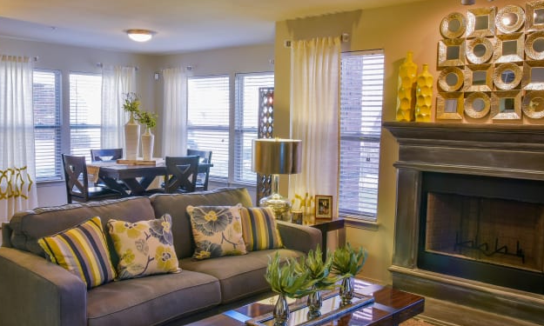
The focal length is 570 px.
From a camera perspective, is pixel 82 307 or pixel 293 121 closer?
pixel 82 307

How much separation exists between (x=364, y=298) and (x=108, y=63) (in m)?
6.34

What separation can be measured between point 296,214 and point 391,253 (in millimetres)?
899

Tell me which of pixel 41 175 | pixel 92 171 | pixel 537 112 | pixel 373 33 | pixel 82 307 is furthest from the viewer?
pixel 41 175

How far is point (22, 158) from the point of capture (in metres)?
7.24

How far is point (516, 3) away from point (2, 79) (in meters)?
5.85

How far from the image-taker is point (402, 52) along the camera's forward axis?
4.78 meters

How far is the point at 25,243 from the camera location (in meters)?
3.22

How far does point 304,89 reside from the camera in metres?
5.43

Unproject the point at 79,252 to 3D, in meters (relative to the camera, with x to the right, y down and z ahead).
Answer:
(-1.07, 0.50, 3.09)

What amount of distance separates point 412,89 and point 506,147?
89 centimetres

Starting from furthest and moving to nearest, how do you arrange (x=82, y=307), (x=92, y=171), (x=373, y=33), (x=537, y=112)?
1. (x=92, y=171)
2. (x=373, y=33)
3. (x=537, y=112)
4. (x=82, y=307)

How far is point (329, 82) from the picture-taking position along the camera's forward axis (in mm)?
5238

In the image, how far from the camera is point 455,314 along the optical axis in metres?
4.19

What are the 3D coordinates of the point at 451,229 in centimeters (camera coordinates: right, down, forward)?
(146, 55, 469)

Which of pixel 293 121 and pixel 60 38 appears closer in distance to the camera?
pixel 293 121

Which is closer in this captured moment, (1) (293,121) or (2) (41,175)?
(1) (293,121)

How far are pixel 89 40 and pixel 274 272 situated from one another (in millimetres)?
5711

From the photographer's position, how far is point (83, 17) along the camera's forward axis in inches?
222

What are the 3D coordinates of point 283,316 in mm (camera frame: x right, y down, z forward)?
(54, 736, 2671)

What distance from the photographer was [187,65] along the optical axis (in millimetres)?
8428

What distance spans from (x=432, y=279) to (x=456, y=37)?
1879 mm

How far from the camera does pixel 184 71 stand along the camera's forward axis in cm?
842
